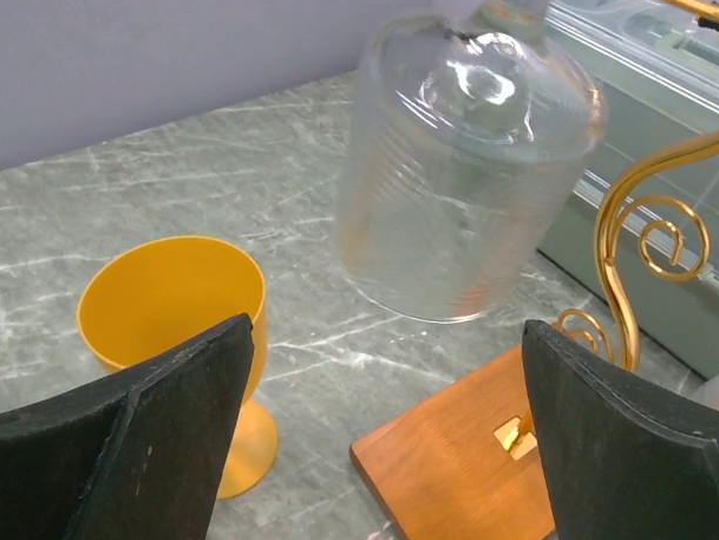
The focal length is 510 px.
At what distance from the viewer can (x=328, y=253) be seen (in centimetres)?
50.2

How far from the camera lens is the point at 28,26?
0.509 meters

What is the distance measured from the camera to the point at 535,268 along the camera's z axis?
506 mm

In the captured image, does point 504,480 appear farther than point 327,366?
No

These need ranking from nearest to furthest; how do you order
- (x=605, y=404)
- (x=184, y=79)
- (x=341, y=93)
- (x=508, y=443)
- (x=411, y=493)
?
(x=605, y=404), (x=411, y=493), (x=508, y=443), (x=184, y=79), (x=341, y=93)

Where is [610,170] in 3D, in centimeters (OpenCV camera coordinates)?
(20.8, -8.2, 40.6)

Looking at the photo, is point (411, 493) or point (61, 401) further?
point (411, 493)

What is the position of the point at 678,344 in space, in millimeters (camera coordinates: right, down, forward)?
(280, 65, 425)

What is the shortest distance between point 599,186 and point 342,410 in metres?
0.278

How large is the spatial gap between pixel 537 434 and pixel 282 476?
10.71 inches

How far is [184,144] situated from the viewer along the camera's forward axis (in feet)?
1.971

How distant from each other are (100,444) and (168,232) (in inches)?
17.87

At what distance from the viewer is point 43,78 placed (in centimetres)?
54.1

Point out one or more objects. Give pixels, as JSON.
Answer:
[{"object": "hanging bowl", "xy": [463, 162]}]

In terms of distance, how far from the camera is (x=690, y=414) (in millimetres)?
75

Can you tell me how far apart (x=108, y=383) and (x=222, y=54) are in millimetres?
619

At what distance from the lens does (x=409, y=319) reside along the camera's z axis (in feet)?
1.490

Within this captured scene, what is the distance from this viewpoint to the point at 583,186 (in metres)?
0.419
